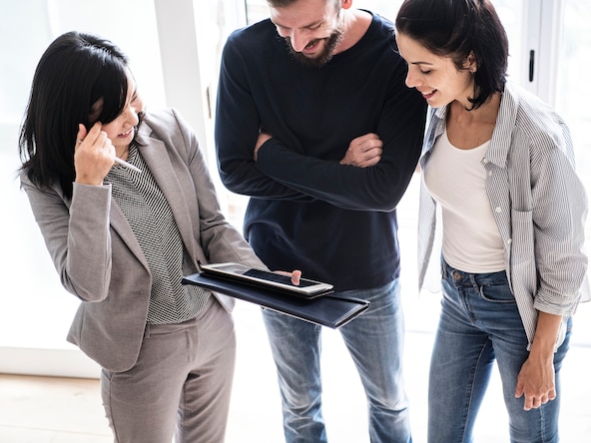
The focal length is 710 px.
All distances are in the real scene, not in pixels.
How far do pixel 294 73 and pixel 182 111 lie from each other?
867 millimetres

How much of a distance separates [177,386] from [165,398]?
0.04 meters

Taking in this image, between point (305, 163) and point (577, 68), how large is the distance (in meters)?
1.28

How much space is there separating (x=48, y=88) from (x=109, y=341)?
56 centimetres

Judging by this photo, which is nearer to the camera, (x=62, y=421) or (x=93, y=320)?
(x=93, y=320)

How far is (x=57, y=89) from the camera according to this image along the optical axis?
1.41 metres

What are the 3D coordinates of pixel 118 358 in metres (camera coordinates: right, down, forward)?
(-0.39, 0.30, 1.56)

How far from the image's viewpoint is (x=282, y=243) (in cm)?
173

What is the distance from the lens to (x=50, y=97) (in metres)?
1.42

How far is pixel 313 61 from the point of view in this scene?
5.20ft

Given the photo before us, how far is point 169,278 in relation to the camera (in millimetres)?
1591

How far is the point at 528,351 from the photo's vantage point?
148 centimetres

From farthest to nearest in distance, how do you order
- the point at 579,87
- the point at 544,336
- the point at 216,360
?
the point at 579,87 → the point at 216,360 → the point at 544,336

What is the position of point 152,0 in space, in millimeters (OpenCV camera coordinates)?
(-479, -740, 2363)

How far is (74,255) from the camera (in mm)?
1441

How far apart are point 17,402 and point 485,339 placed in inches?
75.2

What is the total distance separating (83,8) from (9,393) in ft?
4.91

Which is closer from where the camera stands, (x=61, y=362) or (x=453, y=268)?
(x=453, y=268)

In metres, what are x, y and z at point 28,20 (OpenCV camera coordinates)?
(-0.92, -0.70, 2.44)

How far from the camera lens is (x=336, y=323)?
135cm

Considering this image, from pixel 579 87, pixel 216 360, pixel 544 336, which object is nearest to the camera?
pixel 544 336

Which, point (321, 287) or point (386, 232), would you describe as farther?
point (386, 232)

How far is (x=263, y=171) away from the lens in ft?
5.35
